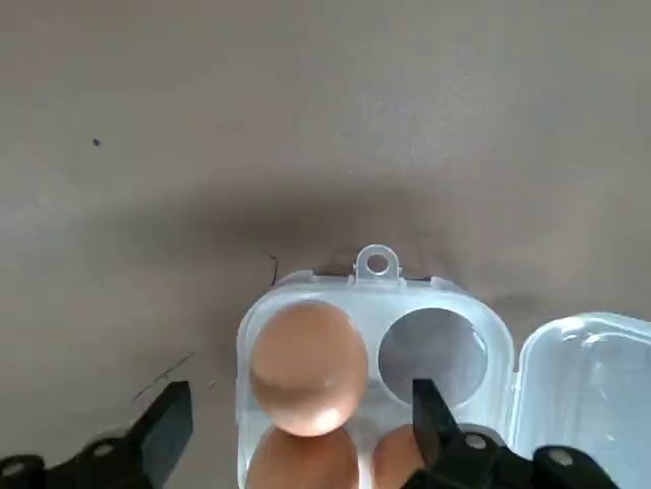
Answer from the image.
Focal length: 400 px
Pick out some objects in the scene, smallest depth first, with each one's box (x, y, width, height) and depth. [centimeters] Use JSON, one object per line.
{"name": "brown egg", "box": [250, 301, 117, 135], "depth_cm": 12.9}
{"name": "clear plastic egg carton", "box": [236, 244, 415, 245], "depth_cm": 13.7}
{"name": "brown egg", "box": [246, 428, 113, 61], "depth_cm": 14.0}
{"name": "brown egg", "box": [371, 424, 53, 65], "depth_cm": 14.4}

